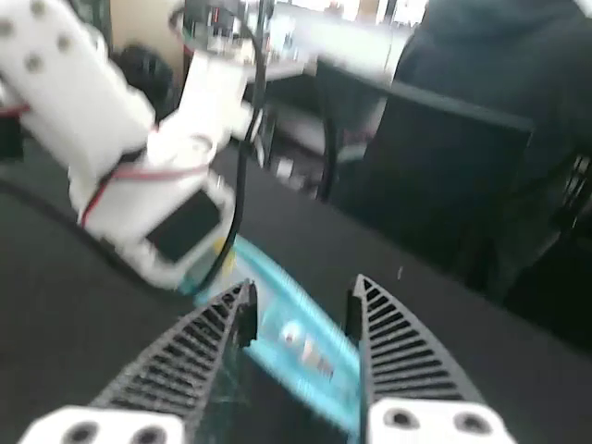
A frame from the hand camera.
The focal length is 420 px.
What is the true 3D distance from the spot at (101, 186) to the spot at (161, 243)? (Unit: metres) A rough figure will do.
about 0.03 metres
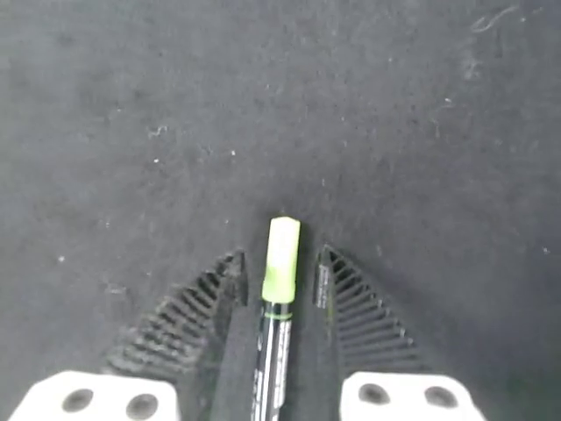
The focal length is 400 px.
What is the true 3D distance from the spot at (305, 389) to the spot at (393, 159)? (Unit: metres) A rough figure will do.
about 0.08 metres
